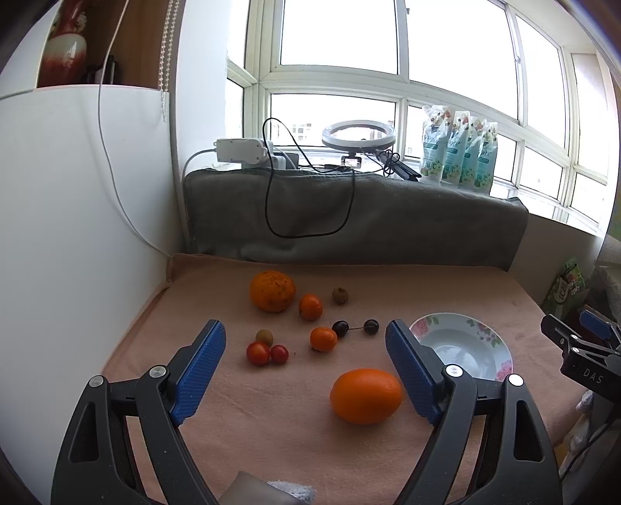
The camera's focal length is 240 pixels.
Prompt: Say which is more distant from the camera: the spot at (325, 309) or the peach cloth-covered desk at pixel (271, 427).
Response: the spot at (325, 309)

